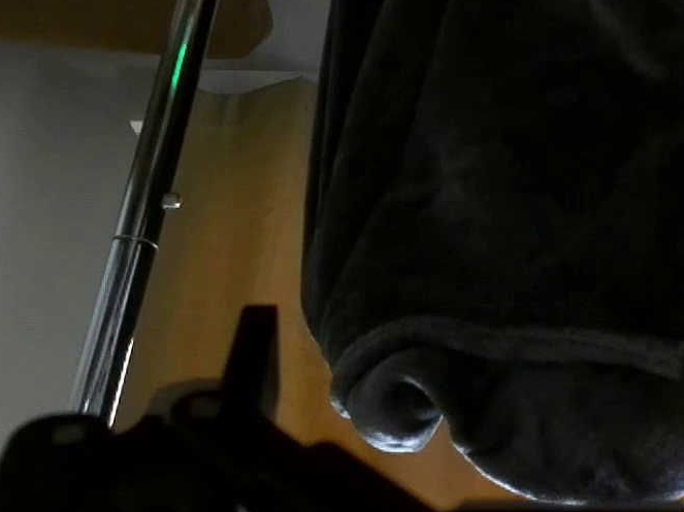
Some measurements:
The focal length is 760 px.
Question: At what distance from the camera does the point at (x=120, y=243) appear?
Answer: 0.40 m.

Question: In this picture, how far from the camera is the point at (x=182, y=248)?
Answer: 1.35 m.

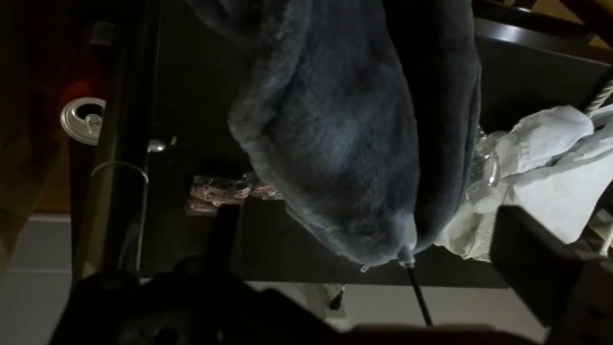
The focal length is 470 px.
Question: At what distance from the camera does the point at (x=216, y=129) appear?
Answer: 0.57 m.

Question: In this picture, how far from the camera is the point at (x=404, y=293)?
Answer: 1.31 m.

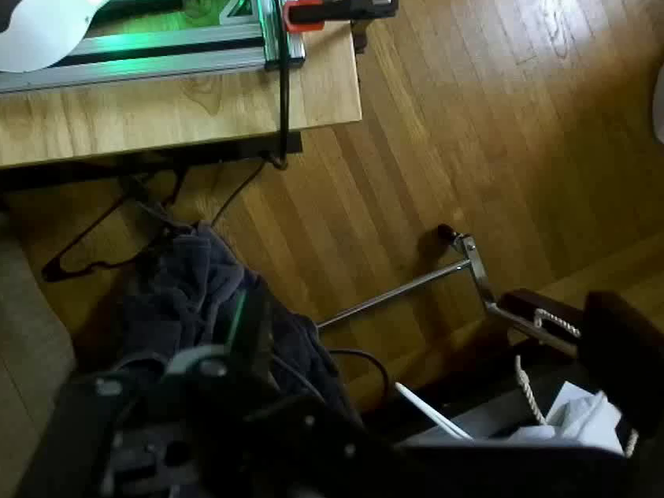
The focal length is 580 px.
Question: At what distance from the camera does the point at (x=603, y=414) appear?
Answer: 0.97 m.

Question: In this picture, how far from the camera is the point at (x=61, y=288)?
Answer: 1.29 m.

